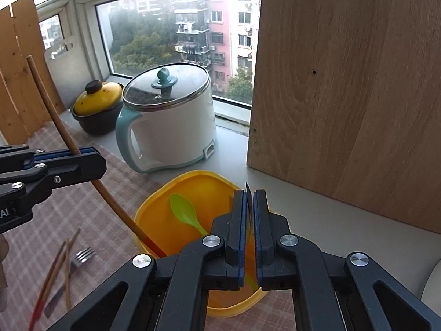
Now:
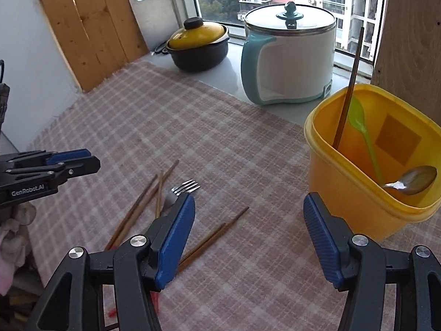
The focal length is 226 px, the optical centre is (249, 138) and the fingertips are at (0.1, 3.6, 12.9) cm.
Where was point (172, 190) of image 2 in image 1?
[76, 256]
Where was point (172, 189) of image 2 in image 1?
[76, 255]
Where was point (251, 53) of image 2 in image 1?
[121, 130]
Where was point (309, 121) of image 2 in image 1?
[136, 218]
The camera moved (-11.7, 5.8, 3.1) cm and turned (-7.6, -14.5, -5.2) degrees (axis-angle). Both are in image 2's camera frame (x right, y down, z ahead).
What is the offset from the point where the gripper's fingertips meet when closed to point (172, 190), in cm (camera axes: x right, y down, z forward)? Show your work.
In image 1: (76, 256)
Lens distortion: too large to triangulate
Depth by eye ≈ 30.7 cm
Right of the camera ≈ -11.1 cm
Down from the camera ≈ 7.6 cm
Offset = (right, down, depth) − fingertips = (-11.1, 7.6, 30.7) − (0.1, 3.6, 12.9) = (-11.2, 4.0, 17.8) cm
Between the fingers? no
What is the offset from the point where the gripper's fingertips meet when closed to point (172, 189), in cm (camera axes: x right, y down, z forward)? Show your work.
In image 1: (76, 255)
Lens distortion: too large to triangulate
Depth by eye ≈ 30.9 cm
Right of the camera ≈ -11.2 cm
Down from the camera ≈ 7.4 cm
Offset = (right, down, depth) − fingertips = (-11.2, 7.4, 30.9) − (0.1, 3.6, 12.9) = (-11.3, 3.8, 18.0) cm
Between the fingers? no
